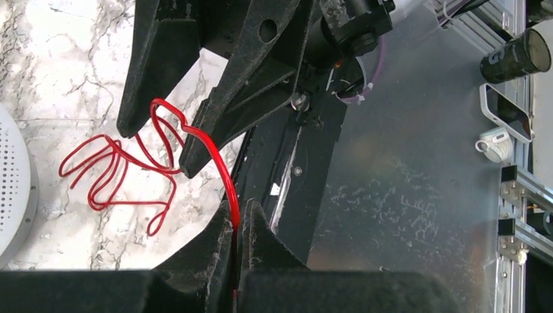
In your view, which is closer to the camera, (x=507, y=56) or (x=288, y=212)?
(x=288, y=212)

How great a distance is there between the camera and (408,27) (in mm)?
666

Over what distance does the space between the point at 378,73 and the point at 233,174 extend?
0.318 m

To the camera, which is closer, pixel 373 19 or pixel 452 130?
pixel 373 19

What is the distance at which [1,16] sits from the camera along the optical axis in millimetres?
339

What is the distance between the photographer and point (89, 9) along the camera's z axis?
0.385 metres

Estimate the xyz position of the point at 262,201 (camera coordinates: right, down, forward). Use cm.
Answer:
(-1.8, 5.6, 43.6)

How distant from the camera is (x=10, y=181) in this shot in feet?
0.847

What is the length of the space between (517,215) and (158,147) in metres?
0.683

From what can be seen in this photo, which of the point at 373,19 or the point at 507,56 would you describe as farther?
the point at 507,56

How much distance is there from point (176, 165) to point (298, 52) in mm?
257

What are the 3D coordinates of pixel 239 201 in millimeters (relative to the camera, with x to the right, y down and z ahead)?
(-45, 55, 423)

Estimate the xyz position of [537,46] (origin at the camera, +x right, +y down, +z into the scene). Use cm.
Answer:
(50.2, -21.2, 70.2)

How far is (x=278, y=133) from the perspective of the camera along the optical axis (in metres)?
0.471

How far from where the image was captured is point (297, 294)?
0.032 m

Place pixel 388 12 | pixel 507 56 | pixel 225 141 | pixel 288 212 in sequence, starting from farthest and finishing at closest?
pixel 507 56
pixel 288 212
pixel 388 12
pixel 225 141

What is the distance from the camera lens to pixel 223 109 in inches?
6.43

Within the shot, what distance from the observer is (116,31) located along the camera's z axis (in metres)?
0.394

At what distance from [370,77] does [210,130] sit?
1.543ft

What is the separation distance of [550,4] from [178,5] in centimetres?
165.5

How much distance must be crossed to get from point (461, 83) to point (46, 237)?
2.399ft

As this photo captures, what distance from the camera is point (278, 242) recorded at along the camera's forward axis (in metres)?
0.097

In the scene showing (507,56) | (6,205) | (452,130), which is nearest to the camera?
(6,205)
